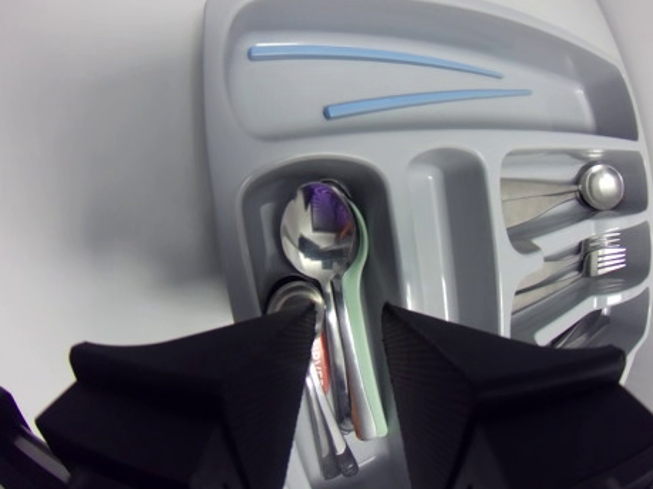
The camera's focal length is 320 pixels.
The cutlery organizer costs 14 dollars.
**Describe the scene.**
A grey cutlery organizer with several compartments sits on a pale surface. It holds metal utensils, a pale green-handled item and two blue sticks. The dark jaws of a gripper reach in from the bottom of the view.

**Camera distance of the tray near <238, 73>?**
Approx. 0.140m.

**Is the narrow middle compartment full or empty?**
It looks empty.

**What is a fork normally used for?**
A fork is used for picking up and eating food.

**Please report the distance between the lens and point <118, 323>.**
Approx. 0.131m.

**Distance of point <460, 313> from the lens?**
Approx. 0.162m.

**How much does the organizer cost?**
The organizer costs 14 dollars.

